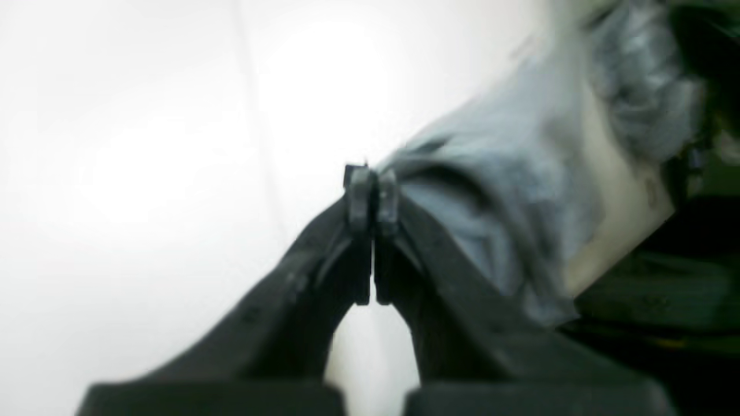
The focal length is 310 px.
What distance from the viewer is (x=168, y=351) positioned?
152mm

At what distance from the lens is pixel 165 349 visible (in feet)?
0.497

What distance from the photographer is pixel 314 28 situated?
202 mm

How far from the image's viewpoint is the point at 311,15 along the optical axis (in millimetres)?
201

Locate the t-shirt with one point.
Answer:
(521,174)

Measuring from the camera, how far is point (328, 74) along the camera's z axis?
0.206m

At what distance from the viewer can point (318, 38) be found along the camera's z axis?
0.203 metres

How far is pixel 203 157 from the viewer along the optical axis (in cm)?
16.1

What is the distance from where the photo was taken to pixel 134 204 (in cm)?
14.6
